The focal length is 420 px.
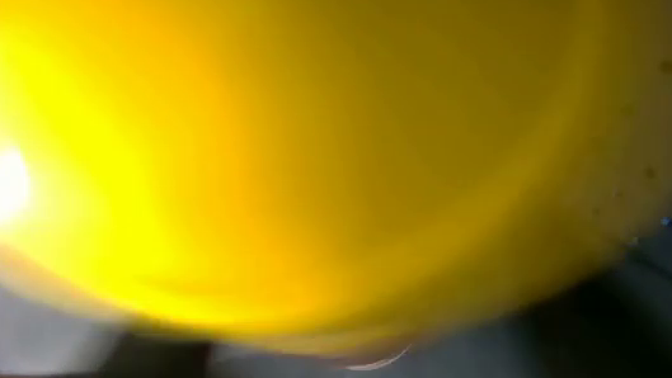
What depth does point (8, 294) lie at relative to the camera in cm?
24.8

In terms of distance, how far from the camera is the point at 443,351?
219 millimetres

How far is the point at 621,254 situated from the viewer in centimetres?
23.6

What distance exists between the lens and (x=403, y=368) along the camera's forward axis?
0.710 ft

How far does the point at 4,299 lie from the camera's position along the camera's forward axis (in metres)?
0.246

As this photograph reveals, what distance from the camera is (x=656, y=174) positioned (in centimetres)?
19.1

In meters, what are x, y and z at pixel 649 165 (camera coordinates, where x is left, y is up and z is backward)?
(-0.142, 0.011, -0.190)

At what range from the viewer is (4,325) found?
23.9cm

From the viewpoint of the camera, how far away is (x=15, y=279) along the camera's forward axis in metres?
0.257

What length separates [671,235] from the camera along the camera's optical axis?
20.8 cm
